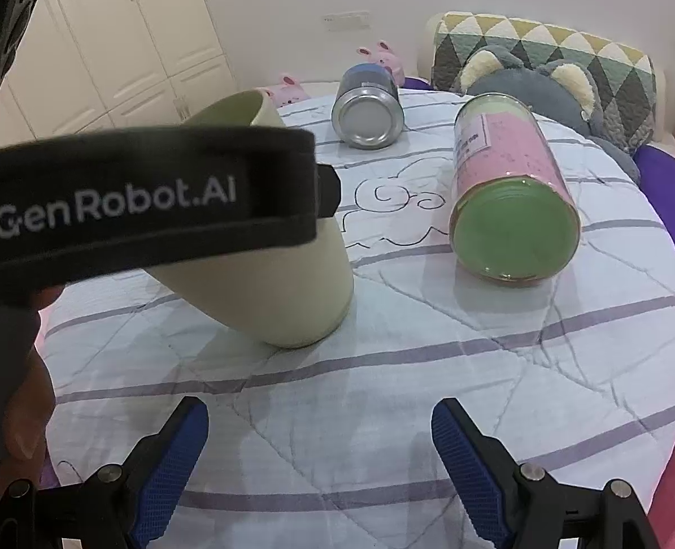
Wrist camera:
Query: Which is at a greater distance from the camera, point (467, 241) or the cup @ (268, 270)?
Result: point (467, 241)
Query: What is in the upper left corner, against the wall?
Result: Pale cabinets
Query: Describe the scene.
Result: A gripper is held over a surface covered with a white cloth with grey stripes. A cream cup-like container, a pink and green container and a silver can are on it. Behind them are plush toys, a patterned cushioned backrest and pale cabinets.
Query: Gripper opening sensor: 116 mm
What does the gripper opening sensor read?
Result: The gripper opening sensor reads 116 mm.
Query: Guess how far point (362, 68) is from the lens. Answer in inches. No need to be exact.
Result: 13in
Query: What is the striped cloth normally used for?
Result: It is normally used to cover and protect a surface.
